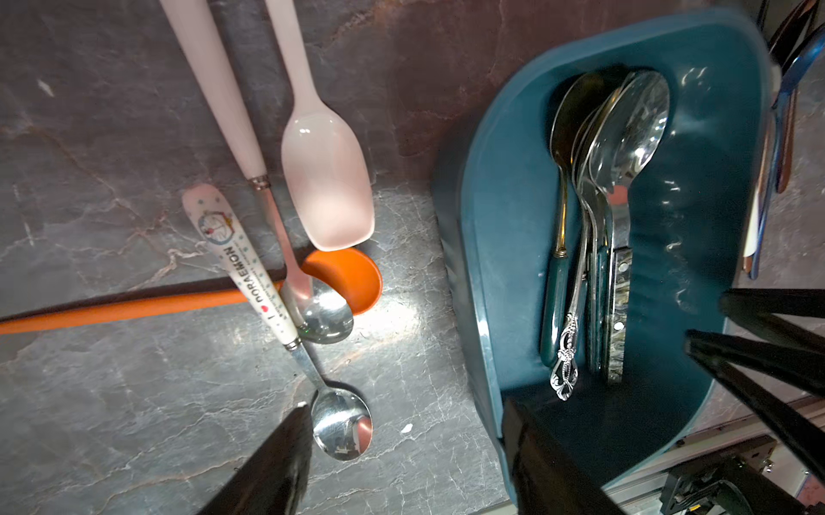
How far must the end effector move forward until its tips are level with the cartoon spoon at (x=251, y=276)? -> Around 5.1 cm forward.
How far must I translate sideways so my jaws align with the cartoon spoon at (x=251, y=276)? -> Approximately 7.2 cm left.
